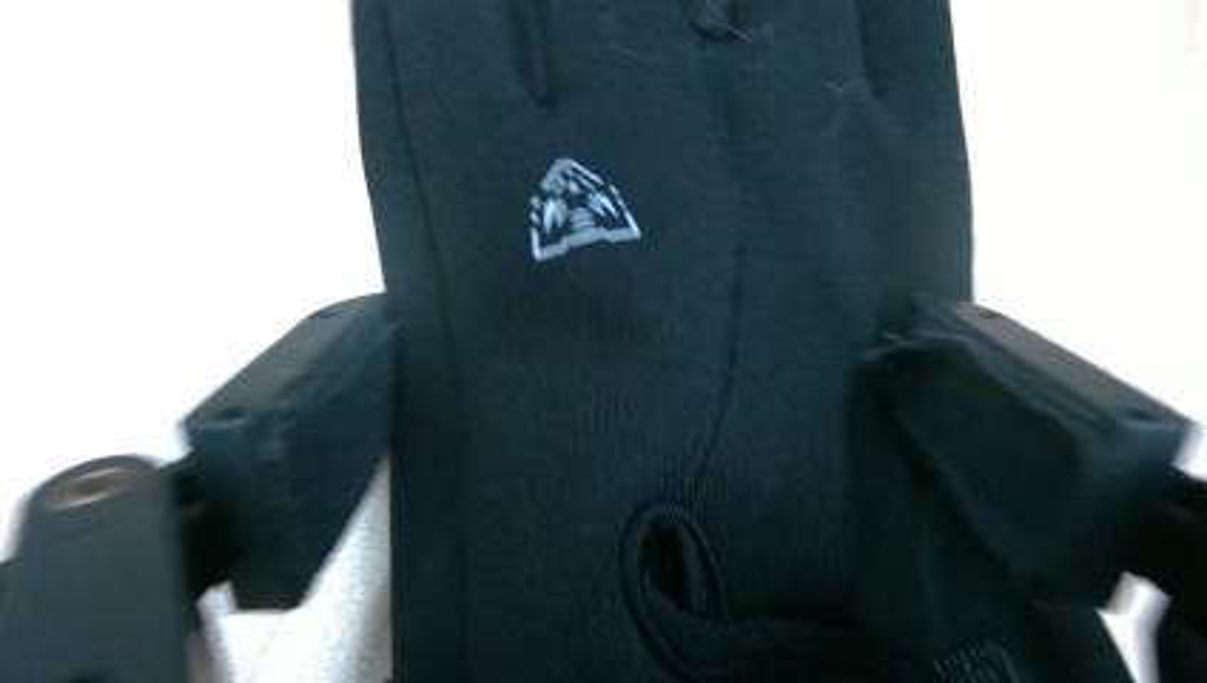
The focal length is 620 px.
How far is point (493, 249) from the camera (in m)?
0.098
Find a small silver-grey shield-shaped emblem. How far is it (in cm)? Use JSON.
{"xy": [579, 209], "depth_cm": 9.9}
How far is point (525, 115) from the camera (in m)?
0.103
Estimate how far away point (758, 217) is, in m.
0.103
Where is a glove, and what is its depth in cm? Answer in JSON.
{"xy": [670, 354], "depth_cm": 9.4}
